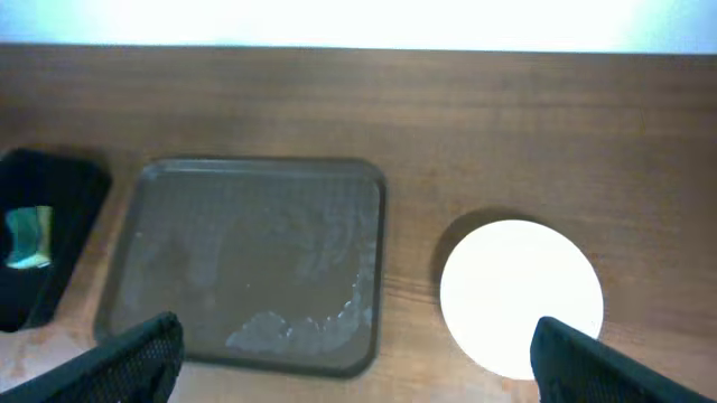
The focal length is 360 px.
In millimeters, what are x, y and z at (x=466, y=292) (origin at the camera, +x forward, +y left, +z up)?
(471, -145, -120)

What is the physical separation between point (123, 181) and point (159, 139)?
0.092 meters

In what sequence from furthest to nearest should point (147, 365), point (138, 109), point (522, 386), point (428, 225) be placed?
1. point (138, 109)
2. point (428, 225)
3. point (522, 386)
4. point (147, 365)

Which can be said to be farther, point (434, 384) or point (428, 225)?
point (428, 225)

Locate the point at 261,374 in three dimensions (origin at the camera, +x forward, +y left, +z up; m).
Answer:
(0.473, 0.122, -0.228)

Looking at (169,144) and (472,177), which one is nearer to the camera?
(472,177)

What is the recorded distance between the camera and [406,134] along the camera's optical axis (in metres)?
0.573

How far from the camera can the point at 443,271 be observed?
493mm

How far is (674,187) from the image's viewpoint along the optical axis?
0.494 metres

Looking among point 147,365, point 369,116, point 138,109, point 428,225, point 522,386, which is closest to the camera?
point 147,365

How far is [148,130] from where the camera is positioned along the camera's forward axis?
0.636 meters

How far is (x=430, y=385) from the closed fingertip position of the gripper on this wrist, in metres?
0.412

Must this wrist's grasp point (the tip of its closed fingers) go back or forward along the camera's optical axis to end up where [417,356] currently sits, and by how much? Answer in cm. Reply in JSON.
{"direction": "forward", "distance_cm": 36.4}

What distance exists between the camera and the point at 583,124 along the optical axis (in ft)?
1.781

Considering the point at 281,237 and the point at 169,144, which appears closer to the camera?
the point at 281,237

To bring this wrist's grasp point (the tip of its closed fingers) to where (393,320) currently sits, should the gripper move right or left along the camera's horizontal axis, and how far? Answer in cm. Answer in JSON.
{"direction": "right", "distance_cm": 5.1}

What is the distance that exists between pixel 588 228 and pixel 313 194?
389mm

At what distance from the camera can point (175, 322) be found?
0.307 feet

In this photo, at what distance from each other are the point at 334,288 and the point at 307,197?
14.3 centimetres

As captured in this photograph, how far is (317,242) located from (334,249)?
2.7 cm

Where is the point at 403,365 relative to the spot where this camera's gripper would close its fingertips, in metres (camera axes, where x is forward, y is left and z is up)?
(0.362, -0.062, -0.174)

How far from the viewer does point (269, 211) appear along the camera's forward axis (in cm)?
55.3

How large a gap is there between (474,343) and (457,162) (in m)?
0.253

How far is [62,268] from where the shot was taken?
55.0cm

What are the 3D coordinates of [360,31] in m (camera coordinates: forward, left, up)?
(0.608, -0.008, 0.283)

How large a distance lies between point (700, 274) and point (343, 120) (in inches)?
20.72

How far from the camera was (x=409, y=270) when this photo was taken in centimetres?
49.8
